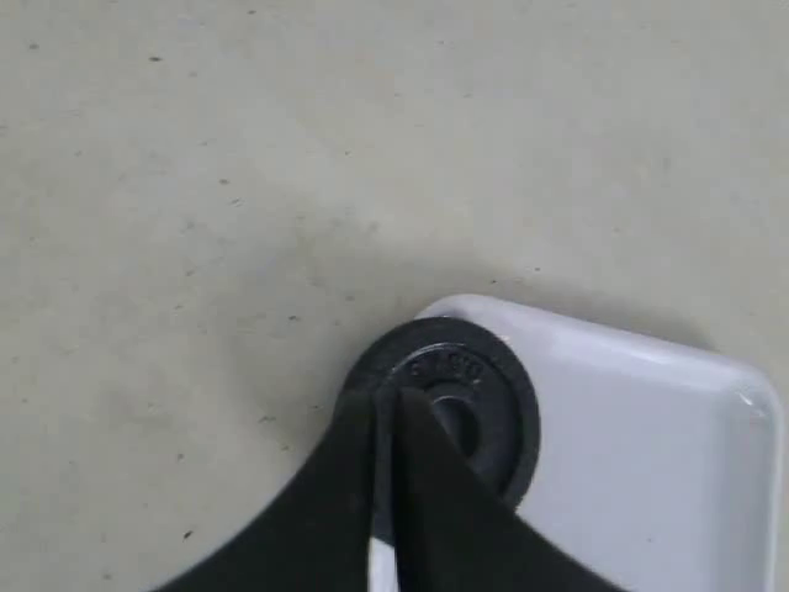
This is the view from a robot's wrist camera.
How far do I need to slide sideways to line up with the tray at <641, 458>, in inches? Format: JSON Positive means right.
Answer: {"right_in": 4.7}
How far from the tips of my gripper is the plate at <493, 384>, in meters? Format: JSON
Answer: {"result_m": 0.142}
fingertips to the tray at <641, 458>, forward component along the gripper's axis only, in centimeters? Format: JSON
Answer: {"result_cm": 13.7}
